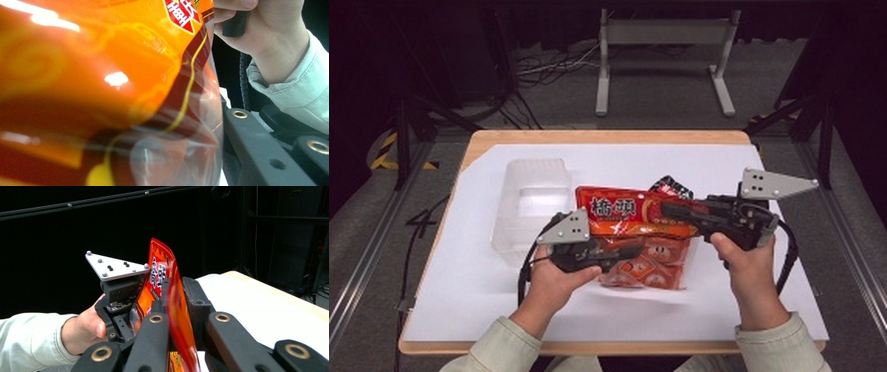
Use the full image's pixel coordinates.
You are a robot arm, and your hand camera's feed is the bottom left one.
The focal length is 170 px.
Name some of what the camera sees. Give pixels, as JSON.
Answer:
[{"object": "bag", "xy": [170, 275]}]

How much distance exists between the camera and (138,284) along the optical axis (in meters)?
0.229

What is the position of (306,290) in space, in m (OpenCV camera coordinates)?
(1.247, 0.106, 1.470)

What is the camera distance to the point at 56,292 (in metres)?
1.088

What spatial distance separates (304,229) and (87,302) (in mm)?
1710

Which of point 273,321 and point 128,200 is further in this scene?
point 128,200

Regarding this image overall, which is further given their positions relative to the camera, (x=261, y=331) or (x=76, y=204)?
(x=76, y=204)

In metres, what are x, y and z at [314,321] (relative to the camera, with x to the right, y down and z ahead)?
(0.354, 0.100, 0.394)

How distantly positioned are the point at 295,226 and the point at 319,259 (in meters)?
0.319

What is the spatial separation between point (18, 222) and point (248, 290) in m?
1.159

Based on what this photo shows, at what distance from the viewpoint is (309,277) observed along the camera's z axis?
1.416 meters

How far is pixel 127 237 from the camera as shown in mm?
1152

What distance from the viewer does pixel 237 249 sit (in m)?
1.523

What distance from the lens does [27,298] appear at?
3.390ft

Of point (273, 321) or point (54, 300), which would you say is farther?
point (54, 300)

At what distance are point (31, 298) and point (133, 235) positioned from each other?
0.750 metres

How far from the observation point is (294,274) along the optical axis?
1.469 meters

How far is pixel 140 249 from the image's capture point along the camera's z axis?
1217 millimetres
